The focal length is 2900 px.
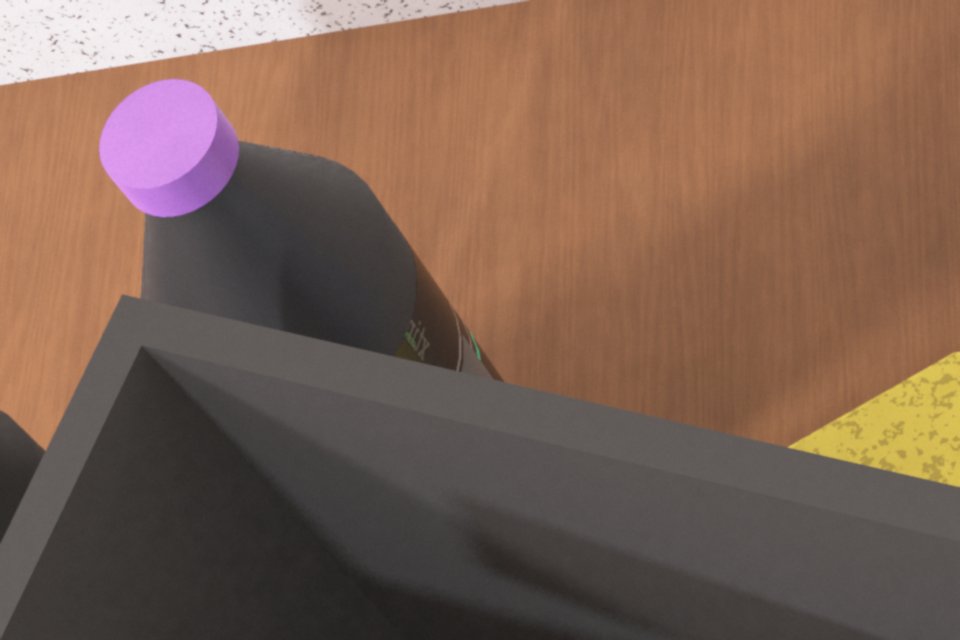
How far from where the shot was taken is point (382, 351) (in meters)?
0.726

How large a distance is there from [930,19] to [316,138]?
20.0 cm

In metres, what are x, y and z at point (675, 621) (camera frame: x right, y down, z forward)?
(0.045, 0.069, 0.663)

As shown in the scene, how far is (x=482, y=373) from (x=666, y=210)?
4.76 inches

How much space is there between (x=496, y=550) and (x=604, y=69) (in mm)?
278

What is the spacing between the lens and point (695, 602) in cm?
64.5

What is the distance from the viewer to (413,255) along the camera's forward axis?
2.440ft

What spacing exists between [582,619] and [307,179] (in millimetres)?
126

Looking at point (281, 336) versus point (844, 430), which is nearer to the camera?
point (281, 336)

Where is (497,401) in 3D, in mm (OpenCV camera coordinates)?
(4, 17, 597)

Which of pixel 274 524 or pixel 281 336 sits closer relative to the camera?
pixel 281 336

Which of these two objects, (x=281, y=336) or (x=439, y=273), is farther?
(x=439, y=273)

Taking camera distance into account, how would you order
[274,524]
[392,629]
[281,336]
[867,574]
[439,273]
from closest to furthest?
[867,574] → [281,336] → [274,524] → [392,629] → [439,273]

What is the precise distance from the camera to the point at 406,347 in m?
0.734

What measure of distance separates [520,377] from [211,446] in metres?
0.211

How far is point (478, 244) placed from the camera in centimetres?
89.4

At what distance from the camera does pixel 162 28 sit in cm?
95.8

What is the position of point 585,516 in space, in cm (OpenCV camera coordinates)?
(2.3, 4.2, 62.1)

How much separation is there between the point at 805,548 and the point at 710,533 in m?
0.023

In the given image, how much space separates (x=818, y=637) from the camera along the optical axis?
633mm

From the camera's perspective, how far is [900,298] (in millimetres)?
836

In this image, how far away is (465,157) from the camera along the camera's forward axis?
0.912 meters

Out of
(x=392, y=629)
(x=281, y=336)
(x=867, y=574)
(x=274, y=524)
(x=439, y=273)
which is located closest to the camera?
(x=867, y=574)
